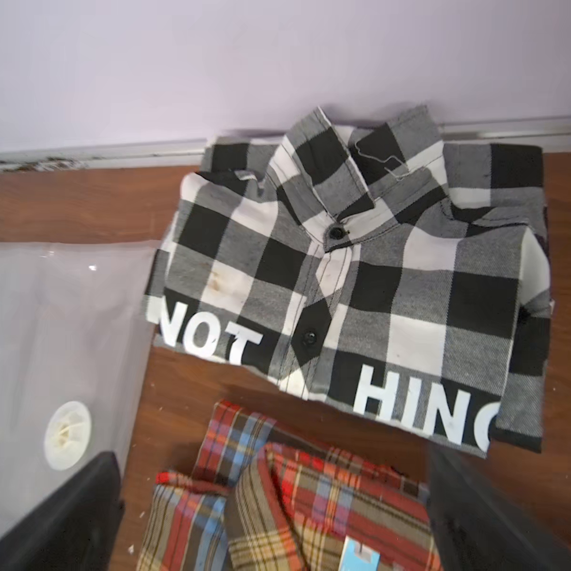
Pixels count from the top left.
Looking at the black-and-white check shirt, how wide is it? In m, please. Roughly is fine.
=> roughly 0.31 metres
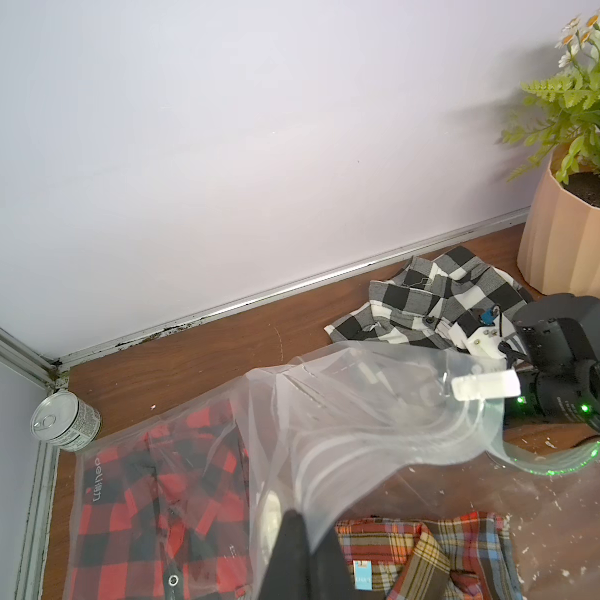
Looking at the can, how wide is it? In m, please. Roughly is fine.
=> roughly 0.10 metres
